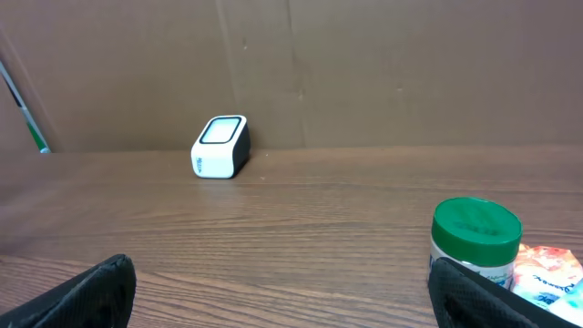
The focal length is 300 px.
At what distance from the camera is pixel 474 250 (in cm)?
23.4

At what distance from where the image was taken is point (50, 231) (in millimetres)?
478

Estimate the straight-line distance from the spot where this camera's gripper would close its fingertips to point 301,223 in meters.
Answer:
0.326

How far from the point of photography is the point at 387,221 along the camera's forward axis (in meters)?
0.397

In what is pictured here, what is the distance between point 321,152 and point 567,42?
44.0cm

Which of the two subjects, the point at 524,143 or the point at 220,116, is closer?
the point at 524,143

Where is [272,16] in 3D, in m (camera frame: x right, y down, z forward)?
(-0.030, -0.278, 0.561)

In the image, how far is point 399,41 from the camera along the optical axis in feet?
1.720

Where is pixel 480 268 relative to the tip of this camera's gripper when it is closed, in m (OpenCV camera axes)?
(0.155, 0.050, 0.141)

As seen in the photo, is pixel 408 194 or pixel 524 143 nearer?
pixel 408 194

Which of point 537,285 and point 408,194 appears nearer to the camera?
point 537,285

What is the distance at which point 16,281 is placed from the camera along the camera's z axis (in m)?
0.383

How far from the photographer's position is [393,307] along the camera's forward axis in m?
0.281

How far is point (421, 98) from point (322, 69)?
0.195 meters

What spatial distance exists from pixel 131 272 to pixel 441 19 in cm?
57.6

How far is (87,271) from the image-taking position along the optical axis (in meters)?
0.075

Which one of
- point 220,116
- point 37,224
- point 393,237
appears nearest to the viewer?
point 393,237

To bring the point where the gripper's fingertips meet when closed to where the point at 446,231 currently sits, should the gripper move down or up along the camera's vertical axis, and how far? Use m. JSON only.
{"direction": "down", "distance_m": 0.023}

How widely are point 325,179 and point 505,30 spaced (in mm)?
382

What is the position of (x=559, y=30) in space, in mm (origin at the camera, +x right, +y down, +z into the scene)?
(425, -208, 461)

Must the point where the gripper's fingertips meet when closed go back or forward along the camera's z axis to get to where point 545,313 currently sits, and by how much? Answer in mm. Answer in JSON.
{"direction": "back", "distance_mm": 32}

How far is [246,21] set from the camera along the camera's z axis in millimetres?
577

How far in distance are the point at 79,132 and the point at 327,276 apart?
2.897ft

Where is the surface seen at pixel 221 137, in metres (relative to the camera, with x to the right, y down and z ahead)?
(-0.131, -0.050, 0.580)

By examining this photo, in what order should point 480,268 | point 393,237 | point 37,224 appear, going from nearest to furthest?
1. point 480,268
2. point 393,237
3. point 37,224

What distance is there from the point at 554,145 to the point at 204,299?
2.074ft

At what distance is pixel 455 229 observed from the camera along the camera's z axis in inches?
9.68
